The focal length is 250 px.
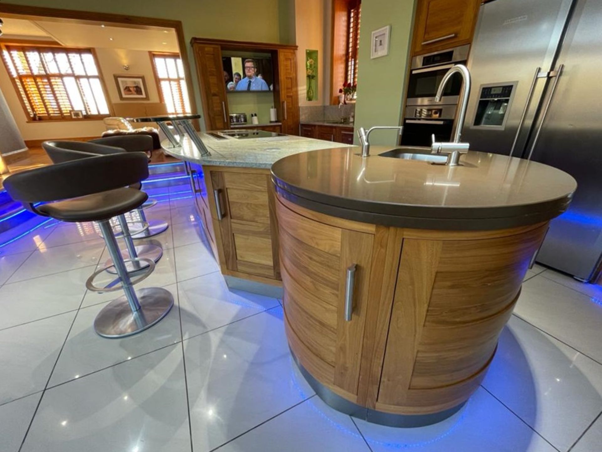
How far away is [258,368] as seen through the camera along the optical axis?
1.28 metres

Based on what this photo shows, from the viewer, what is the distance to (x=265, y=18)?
17.0 ft

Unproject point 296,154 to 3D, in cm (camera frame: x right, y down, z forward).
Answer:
(-3, -37, 130)

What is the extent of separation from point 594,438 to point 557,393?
6.9 inches

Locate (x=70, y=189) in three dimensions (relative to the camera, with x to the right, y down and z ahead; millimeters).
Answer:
(-980, -155, 1060)

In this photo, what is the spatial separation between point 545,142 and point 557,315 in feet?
3.86

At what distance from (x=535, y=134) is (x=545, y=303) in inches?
46.6

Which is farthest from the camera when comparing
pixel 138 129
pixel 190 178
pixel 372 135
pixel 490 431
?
pixel 138 129

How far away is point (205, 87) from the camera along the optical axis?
468 cm

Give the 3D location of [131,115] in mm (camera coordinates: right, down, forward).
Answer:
(-6121, -3992, 9016)

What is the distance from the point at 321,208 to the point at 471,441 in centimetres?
111

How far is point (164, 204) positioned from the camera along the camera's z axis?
12.4ft

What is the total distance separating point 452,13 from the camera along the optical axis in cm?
212

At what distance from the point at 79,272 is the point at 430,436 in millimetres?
2679

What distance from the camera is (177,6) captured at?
4.48 meters

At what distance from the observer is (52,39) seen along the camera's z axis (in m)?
7.59

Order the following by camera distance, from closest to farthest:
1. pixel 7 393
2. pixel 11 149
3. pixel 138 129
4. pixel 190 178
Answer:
pixel 7 393 → pixel 190 178 → pixel 11 149 → pixel 138 129

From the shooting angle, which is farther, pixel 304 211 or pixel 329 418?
pixel 329 418

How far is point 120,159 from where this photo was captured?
1158mm

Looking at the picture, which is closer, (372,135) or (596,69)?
(596,69)

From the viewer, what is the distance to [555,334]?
56.1 inches

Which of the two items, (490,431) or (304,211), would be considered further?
(490,431)

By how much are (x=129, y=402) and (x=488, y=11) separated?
3.34 meters
